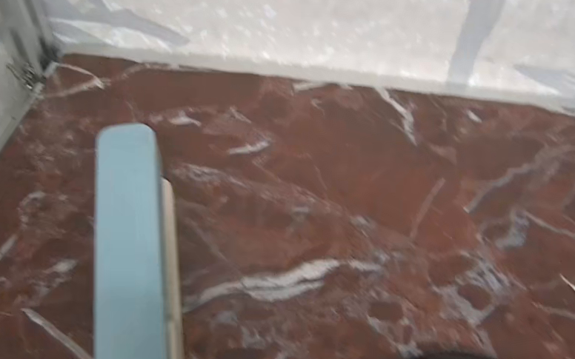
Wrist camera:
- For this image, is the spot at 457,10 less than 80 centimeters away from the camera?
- yes
